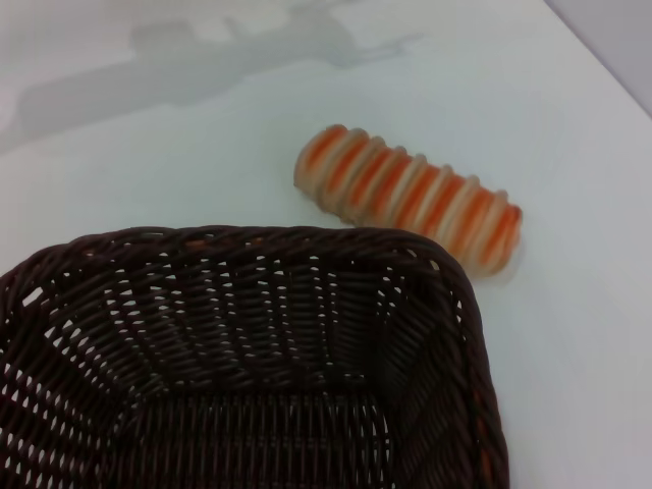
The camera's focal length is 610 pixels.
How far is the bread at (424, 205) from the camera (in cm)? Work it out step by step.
Real span ≈ 13.9 cm
Endpoints: (300, 153), (517, 245)
Span in the image = √((517 - 300)² + (245 - 153)²) = 236 px
Distance from the camera = focal length · real span / span in the image = 610 · 13.9 / 236 = 35.9 cm
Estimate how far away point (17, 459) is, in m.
0.248
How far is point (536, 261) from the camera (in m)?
0.380
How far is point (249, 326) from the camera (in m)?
0.285
